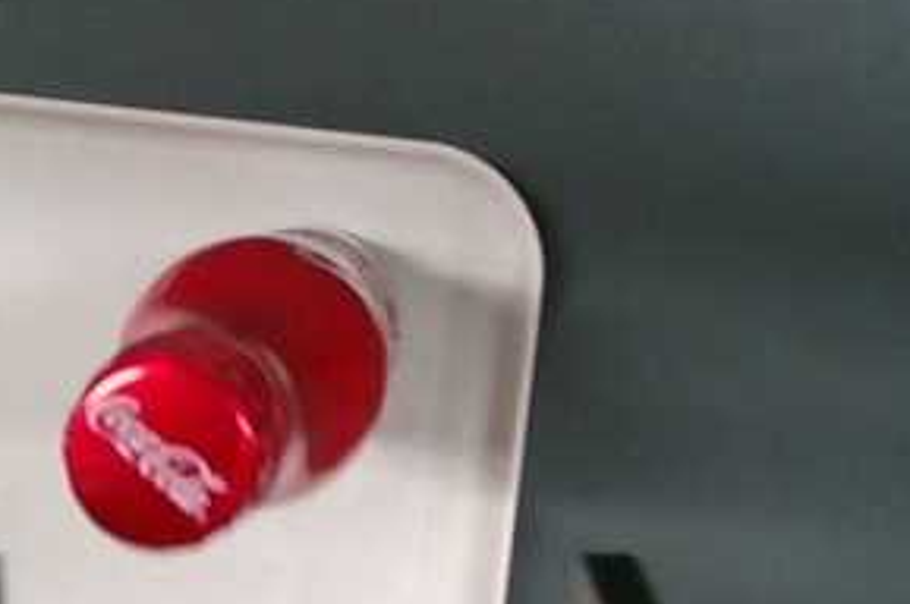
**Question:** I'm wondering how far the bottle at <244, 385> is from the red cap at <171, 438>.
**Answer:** ~14mm.

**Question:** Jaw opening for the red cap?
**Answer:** ~34mm.

